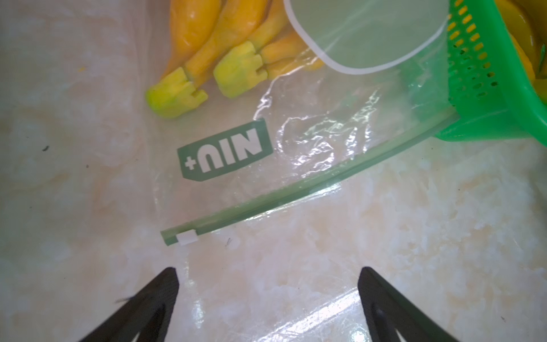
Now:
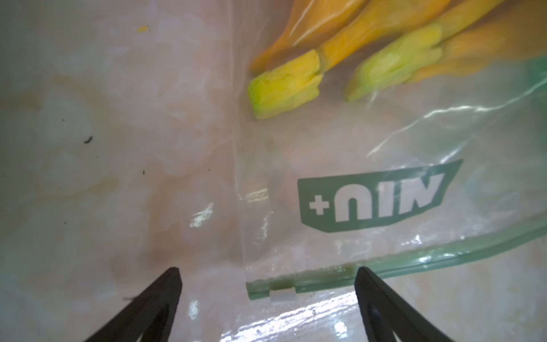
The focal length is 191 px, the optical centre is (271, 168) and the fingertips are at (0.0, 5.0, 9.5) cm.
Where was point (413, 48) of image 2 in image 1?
[237, 57]
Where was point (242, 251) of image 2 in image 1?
[156, 210]
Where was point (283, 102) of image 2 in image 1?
[168, 102]
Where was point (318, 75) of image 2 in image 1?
[188, 82]
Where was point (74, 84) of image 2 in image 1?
[35, 112]
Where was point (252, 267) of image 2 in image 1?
[164, 220]
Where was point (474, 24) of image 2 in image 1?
[274, 37]
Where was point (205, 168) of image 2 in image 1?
[134, 158]
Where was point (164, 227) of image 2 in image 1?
[104, 203]
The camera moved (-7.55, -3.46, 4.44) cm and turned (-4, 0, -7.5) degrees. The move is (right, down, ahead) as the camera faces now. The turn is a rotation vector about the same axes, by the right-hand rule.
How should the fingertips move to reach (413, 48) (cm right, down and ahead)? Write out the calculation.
In image 1: (237, 57)
Lens distortion: small
With the camera's turn undone = (237, 57) rotated by (4, 0, 7.5) degrees = (252, 35)
Shift in x = 252 − 413 = -161 px
Pixels from centre = 252 − 271 = -19 px
Depth = (focal length × move right − pixels from centre × move ahead) / shift = (191 × (-7.55) − (-19) × 4.44) / (-161) = (-1442.05 − (-84.36)) / (-161) = -1357.69 / (-161) = 8.4 cm
Right of the camera ≈ 6.3 cm
Down from the camera ≈ -4.9 cm
Offset = (right, down, depth) − fingertips = (6.3, -4.9, 8.4) − (0.0, 5.0, 9.5) = (6.3, -9.9, -1.1) cm
Between the fingers? no
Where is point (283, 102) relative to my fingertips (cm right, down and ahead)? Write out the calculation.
In image 1: (168, 102)
Lens distortion: small
With the camera's turn undone = (168, 102) rotated by (4, 0, 7.5) degrees = (176, 73)
Shift in x = 176 − 283 = -107 px
Pixels from centre = 176 − 271 = -95 px
Depth = (focal length × move right − pixels from centre × move ahead) / shift = (191 × (-7.55) − (-95) × 4.44) / (-107) = (-1442.05 − (-421.8)) / (-107) = -1020.25 / (-107) = 9.5 cm
Right of the camera ≈ 0.6 cm
Down from the camera ≈ -3.1 cm
Offset = (right, down, depth) − fingertips = (0.6, -3.1, 9.5) − (0.0, 5.0, 9.5) = (0.6, -8.1, 0.0) cm
Between the fingers? no
